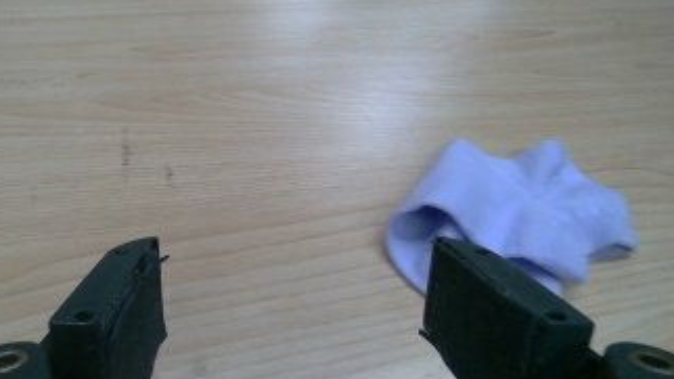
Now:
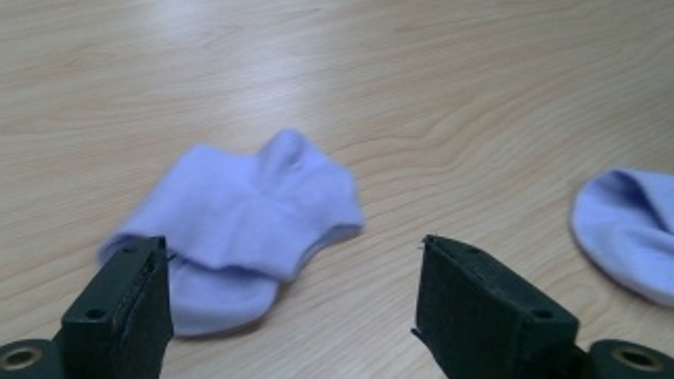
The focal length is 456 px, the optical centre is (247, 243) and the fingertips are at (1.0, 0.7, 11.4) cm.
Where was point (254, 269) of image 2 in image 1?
[544, 265]
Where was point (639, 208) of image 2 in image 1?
out of view
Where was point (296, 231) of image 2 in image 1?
[574, 239]
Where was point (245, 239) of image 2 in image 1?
[531, 237]
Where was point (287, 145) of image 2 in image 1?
[554, 156]
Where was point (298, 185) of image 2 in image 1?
[567, 196]
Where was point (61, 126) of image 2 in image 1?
[318, 97]
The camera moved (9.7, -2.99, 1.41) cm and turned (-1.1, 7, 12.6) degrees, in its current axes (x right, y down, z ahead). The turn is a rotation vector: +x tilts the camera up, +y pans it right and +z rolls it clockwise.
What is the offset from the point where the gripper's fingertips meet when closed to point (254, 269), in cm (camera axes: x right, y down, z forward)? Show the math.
Match in image 1: (544, 265)
Lens distortion: small
Without the rotation = (544, 265) rotated by (1.1, -7, -12.6) degrees = (468, 200)
Shift in x = 468 - 254 = 214 px
Pixels from centre = 468 - 247 = 221 px
Depth = (focal length * move right - pixels from centre * move ahead) / shift = (456 * 9.7 - 221 * 1.41) / 214 = (4423.2 - 311.61) / 214 = 4111.59 / 214 = 19.2 cm
Right of the camera = (x - centre x) * depth / focal length = (254 - 247) * 19.2 / 456 = 0.3 cm
Down from the camera = (y - centre y) * depth / focal length = (269 - 243) * 19.2 / 456 = 1.1 cm
From the fingertips = (right, down, depth) - fingertips = (0.3, 1.1, 19.2) - (1.0, 0.7, 11.4) = (-0.7, 0.4, 7.8) cm
Between the fingers? no
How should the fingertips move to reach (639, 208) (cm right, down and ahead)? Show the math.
Match in image 1: out of view, so can't triangulate
Estimated depth ~ 23.5 cm
Right of the camera ~ 20.5 cm
Down from the camera ~ -1.8 cm
From the fingertips = (right, down, depth) - fingertips = (20.5, -1.8, 23.5) - (1.0, 0.7, 11.4) = (19.5, -2.5, 12.1) cm
Between the fingers? no
